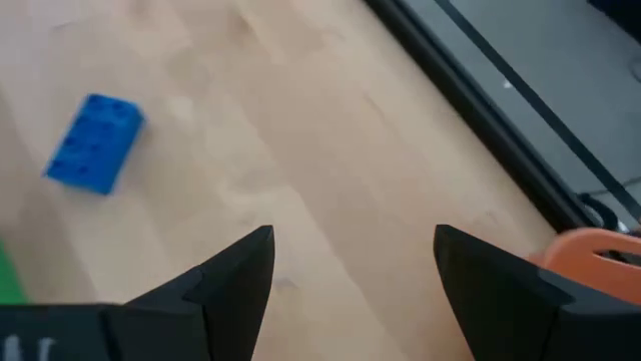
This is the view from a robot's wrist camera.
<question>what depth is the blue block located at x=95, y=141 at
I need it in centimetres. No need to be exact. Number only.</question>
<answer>20</answer>
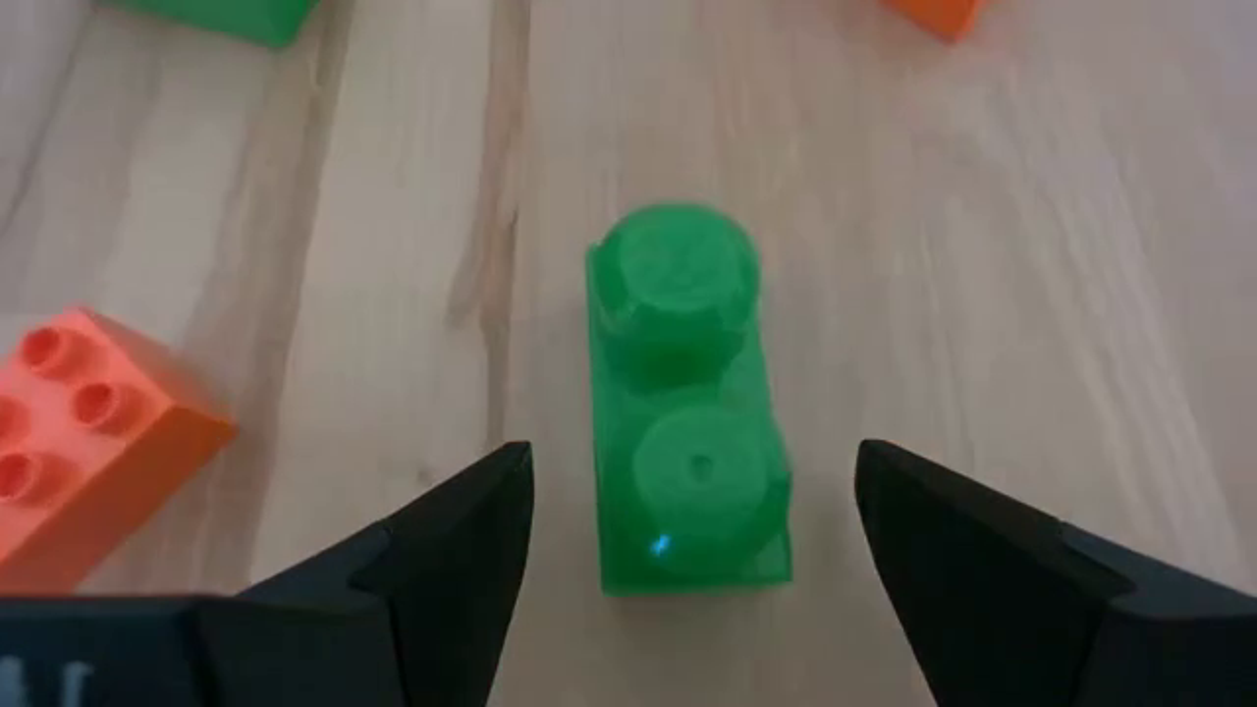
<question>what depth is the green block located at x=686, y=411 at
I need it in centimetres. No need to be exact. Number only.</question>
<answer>9</answer>
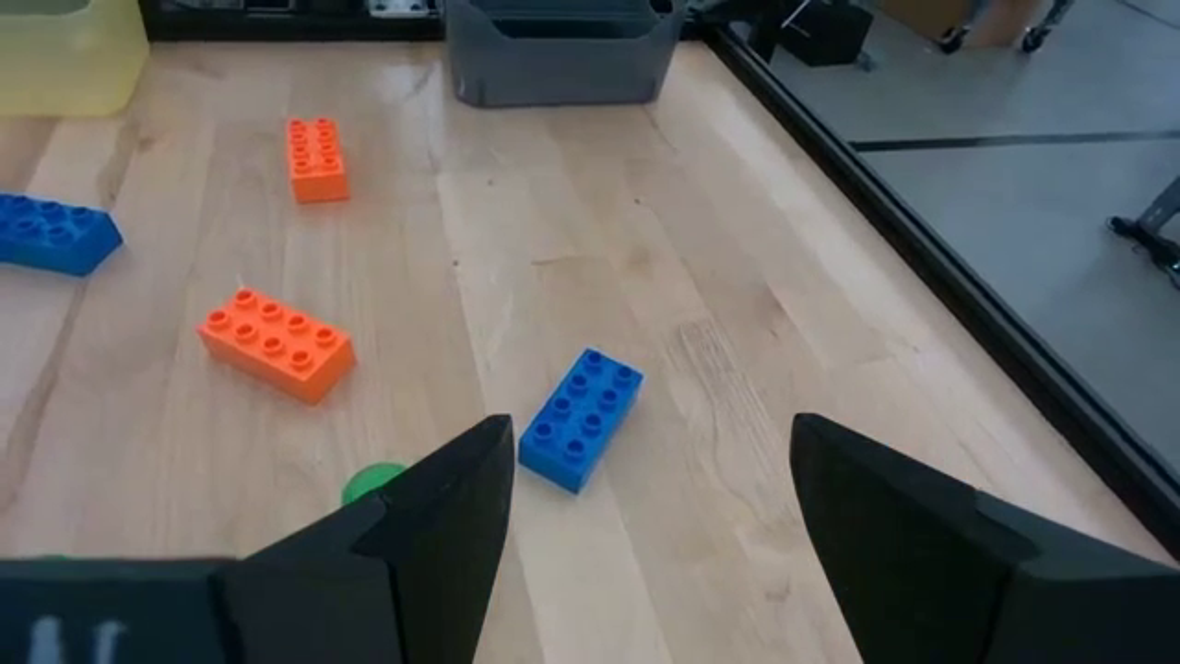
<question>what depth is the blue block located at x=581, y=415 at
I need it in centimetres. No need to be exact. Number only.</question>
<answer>27</answer>
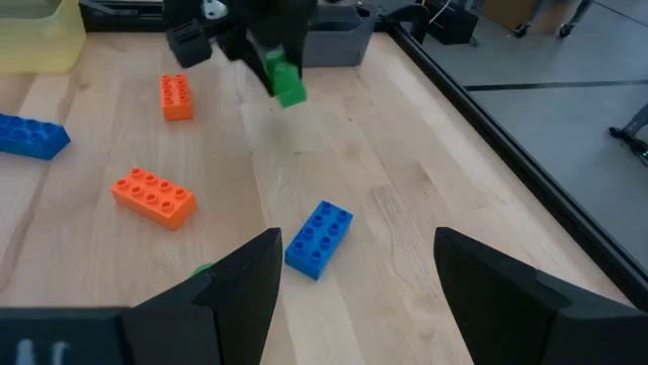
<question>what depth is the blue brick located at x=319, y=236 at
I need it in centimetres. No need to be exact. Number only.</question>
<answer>27</answer>
